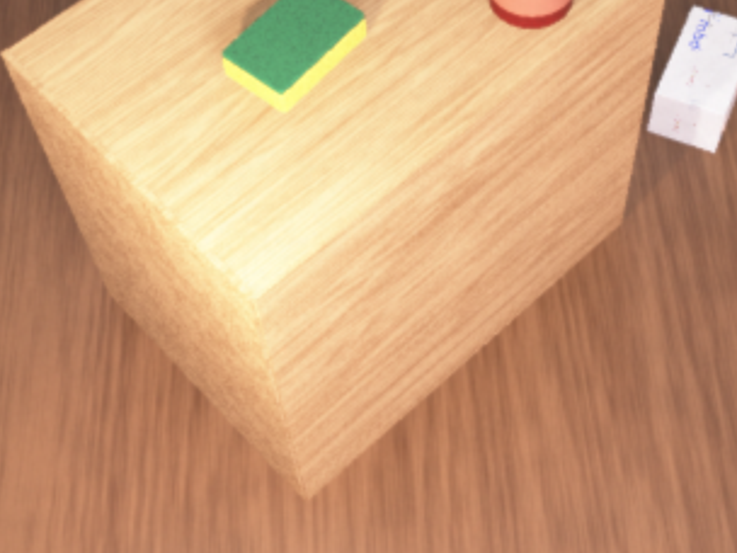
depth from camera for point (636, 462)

1.24 meters.

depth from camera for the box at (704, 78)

1.36 meters.

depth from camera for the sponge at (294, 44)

0.98 meters.

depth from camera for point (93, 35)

1.03 meters.

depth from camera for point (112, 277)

1.28 meters.

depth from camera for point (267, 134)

0.97 meters.

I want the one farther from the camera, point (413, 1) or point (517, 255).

Point (517, 255).

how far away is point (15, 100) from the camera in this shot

1.49 meters.

